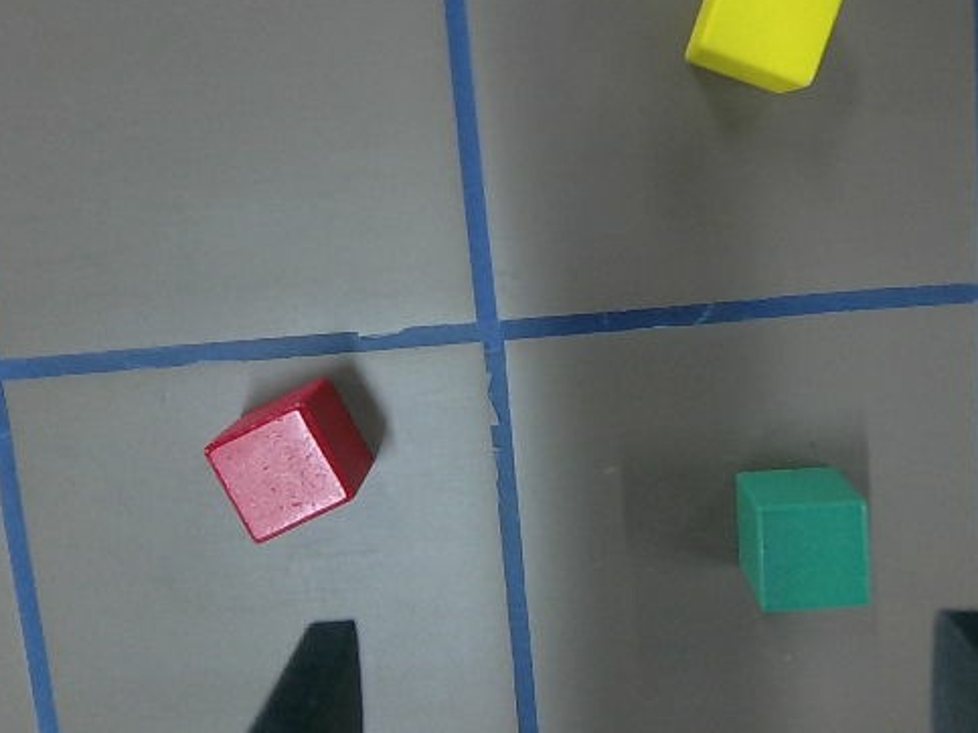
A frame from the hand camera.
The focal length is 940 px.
[request] To slide the red block at 292,458 toward the yellow block at 770,7, which way should I push it, left or right, from the camera's view?
[A] right
[B] left
[reply] A
[request] Mirror the photo across its vertical centre line. From the red block at 292,458, which way is the yellow block at 770,7 now, left or right?
[A] left
[B] right
[reply] A
